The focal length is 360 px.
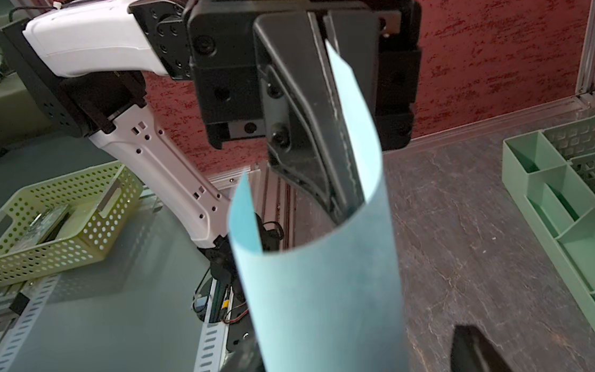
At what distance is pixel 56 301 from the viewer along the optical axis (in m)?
0.79

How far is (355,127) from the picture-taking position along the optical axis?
3.96 inches

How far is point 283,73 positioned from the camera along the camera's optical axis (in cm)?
11.8

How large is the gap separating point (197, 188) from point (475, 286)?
1.362ft

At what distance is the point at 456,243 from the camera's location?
1.856 feet

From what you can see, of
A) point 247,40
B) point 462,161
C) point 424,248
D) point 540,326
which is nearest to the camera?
point 247,40

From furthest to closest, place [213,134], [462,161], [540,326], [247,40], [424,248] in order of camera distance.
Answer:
1. [462,161]
2. [424,248]
3. [540,326]
4. [213,134]
5. [247,40]

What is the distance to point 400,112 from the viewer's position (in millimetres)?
168

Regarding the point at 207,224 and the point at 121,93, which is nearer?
the point at 121,93

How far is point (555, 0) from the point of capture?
2.007 ft

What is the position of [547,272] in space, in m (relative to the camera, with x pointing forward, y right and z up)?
(0.482, 0.363, -0.118)

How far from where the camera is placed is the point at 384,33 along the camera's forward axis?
0.511ft

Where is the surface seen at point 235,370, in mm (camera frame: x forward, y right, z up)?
(85, -12, -36)

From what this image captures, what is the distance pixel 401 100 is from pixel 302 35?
0.07 m

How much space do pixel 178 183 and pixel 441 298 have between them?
0.40 metres

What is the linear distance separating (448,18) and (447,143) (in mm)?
239

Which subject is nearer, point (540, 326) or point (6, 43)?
point (6, 43)

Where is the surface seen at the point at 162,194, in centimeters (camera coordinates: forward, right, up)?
(49.4, -16.6, -0.7)

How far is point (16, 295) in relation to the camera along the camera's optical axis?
797 mm

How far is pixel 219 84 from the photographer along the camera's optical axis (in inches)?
5.99

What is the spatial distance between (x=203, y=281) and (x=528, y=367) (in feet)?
1.68

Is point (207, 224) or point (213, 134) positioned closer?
point (213, 134)

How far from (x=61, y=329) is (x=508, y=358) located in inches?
28.71
